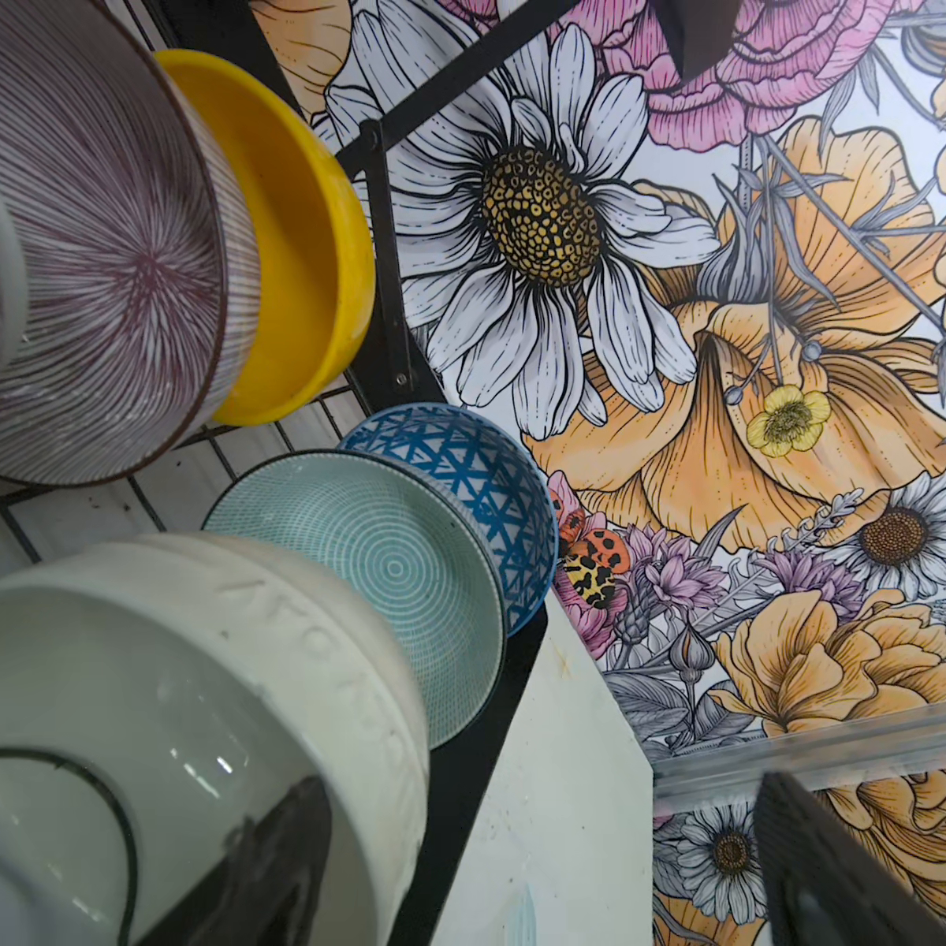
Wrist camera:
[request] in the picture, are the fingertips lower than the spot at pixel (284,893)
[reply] No.
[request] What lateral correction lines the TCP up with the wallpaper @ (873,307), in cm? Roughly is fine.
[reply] Just about 25 centimetres to the right.
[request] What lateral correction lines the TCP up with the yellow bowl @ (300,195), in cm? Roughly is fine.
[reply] Just about 8 centimetres to the left.
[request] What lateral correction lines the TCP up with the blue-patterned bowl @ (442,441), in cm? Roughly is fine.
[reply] Just about 4 centimetres to the left.
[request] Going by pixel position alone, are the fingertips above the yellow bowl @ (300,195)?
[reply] No.
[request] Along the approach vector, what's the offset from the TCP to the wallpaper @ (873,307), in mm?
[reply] Close to 354 millimetres.
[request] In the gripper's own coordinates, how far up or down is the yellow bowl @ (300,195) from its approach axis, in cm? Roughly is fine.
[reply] Move the gripper 9 centimetres up.
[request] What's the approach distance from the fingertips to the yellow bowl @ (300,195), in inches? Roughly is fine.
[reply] Around 6 inches forward.
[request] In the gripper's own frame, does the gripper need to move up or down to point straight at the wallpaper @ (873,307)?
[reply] You'd move up.
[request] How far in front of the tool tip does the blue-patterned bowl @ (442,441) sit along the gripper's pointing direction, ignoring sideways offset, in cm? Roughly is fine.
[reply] The blue-patterned bowl @ (442,441): 16 centimetres.
